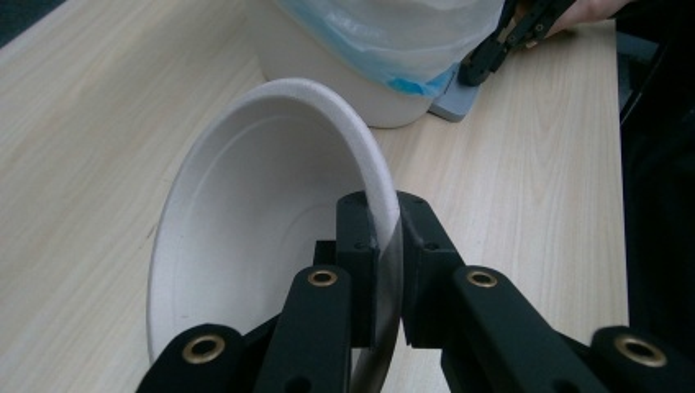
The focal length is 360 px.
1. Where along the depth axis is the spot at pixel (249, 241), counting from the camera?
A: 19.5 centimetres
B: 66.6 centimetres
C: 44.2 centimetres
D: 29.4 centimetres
A
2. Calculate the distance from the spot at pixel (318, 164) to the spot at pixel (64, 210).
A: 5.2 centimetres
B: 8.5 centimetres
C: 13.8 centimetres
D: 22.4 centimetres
D
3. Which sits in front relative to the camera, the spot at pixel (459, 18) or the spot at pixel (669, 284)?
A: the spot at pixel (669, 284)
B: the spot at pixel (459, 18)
B
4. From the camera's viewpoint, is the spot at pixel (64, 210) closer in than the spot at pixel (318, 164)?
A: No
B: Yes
A
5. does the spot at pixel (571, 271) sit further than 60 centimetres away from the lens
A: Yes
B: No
B
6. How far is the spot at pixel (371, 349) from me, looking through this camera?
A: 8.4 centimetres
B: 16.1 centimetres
A
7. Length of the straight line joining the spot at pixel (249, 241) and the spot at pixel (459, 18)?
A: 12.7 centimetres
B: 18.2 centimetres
B
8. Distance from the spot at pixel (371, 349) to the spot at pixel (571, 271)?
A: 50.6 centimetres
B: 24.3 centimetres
B
